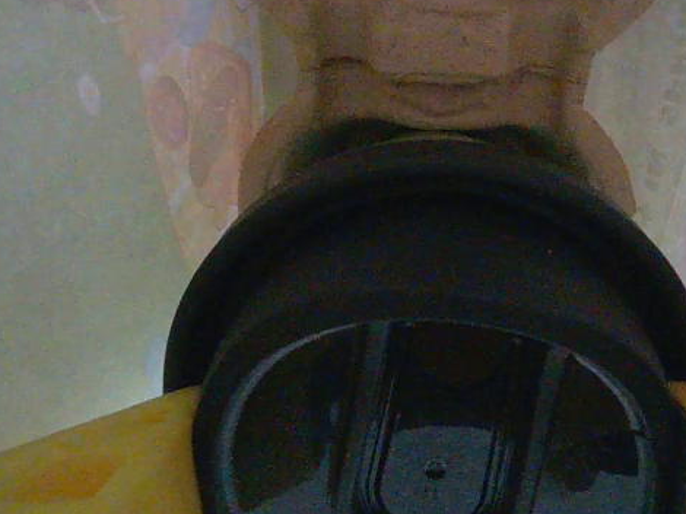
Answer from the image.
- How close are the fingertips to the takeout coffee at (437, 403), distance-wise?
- Roughly 1.8 cm.
